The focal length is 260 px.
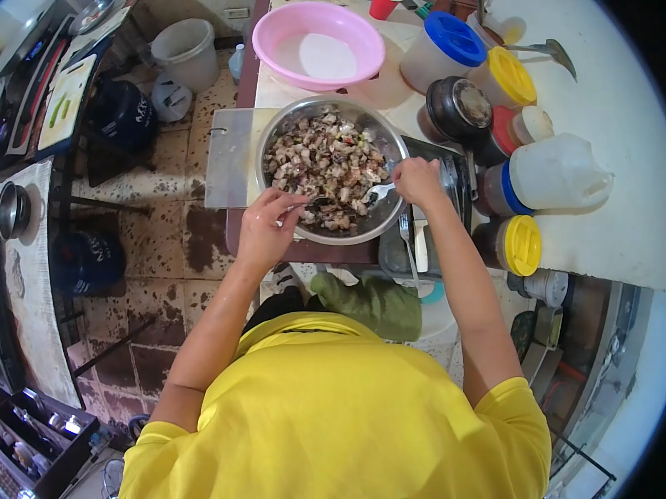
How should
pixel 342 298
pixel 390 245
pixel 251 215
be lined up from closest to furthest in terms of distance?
pixel 251 215 < pixel 342 298 < pixel 390 245

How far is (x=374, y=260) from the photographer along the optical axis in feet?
1.911

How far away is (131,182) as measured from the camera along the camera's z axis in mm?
1061

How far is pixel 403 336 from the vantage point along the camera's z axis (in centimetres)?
47.8

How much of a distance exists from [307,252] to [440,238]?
28.7cm

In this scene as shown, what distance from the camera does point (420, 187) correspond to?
0.367 metres

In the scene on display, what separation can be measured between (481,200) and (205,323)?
674mm

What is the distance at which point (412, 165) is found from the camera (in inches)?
15.00

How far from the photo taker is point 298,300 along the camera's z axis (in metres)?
1.192

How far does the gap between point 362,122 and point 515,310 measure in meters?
1.904

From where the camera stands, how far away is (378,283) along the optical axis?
66.4 cm

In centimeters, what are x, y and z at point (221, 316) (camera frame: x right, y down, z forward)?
(-14.3, 8.7, 30.1)

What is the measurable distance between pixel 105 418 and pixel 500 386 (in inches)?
91.49

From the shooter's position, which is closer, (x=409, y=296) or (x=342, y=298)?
(x=342, y=298)

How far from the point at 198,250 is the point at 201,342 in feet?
3.375

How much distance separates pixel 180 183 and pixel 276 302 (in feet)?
2.560

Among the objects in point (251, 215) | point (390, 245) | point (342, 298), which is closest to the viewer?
point (251, 215)

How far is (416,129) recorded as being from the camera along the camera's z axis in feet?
1.964

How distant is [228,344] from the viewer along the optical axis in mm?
297

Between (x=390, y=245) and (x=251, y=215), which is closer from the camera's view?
(x=251, y=215)

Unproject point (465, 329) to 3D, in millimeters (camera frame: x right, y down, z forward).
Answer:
(190, 109, 314)

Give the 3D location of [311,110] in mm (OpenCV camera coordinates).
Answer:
(-37, -306, 506)

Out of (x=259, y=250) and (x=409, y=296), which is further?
(x=409, y=296)
